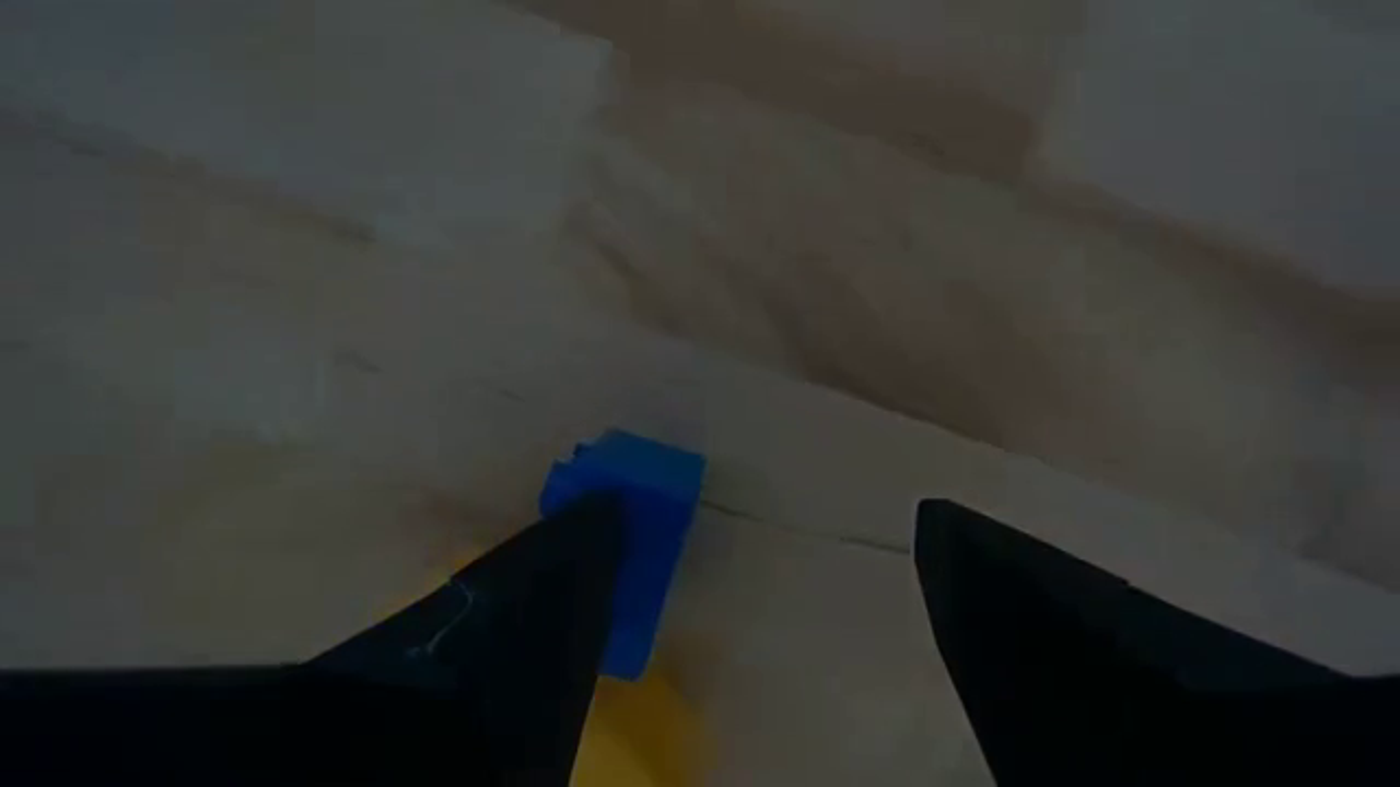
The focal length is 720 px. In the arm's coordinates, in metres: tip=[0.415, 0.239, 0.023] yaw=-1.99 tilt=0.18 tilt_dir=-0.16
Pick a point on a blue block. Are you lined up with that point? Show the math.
Blue block: at (637, 508)
Spot straight below the gripper: (770, 470)
Gap right in the picture ≈ -0.021 m
Gap up in the picture ≈ 0.001 m
Picture right, in the arm's axes = (cos(yaw), sin(yaw)) = (cos(-1.99), sin(-1.99)) = (-0.407, -0.913)
Picture up, in the arm's axes = (-sin(yaw), cos(yaw)) = (0.913, -0.407)
Move = gap right × picture right + gap up × picture up = -0.021 × (-0.407, -0.913) + 0.001 × (0.913, -0.407) = (0.009, 0.019) m
Goal = tip + move = (0.415, 0.239) + (0.009, 0.019) = (0.424, 0.258) m
Length of the move = √(0.009² + 0.019²) = 0.021 m
Lined up (within 0.02 m)? 0.021 ≥ 0.02, so no
